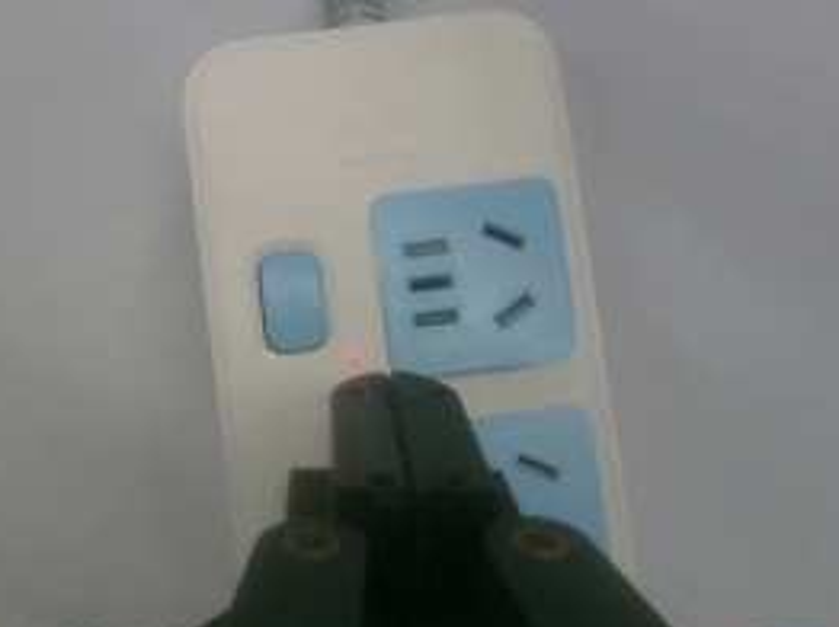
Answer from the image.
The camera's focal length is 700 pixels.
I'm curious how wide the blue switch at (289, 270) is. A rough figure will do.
1 cm.

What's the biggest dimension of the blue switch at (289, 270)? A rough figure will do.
2 cm.

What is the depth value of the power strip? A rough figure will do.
13 cm.

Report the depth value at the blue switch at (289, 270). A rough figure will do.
13 cm.

